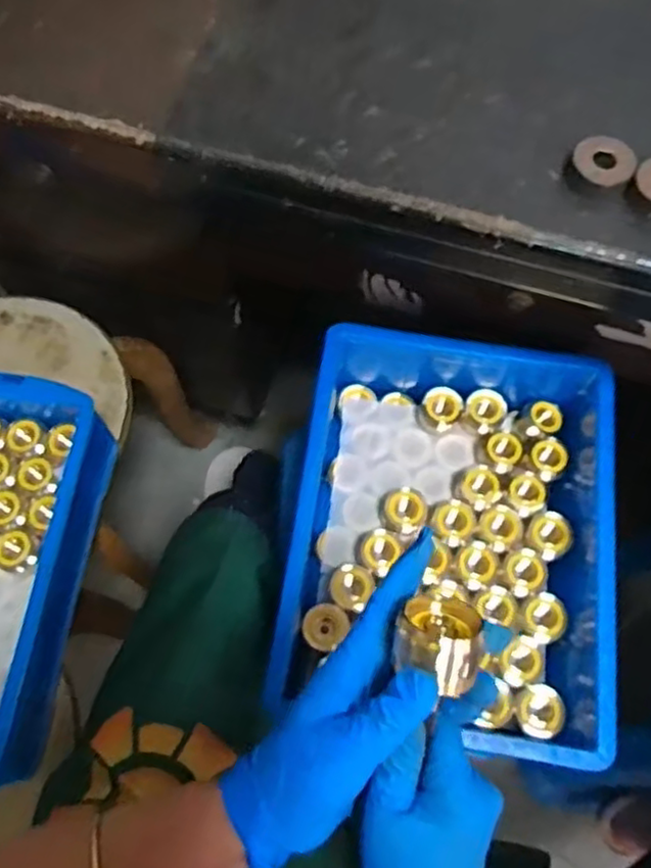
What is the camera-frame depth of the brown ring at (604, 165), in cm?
45.3
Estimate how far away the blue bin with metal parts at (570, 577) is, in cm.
62.0
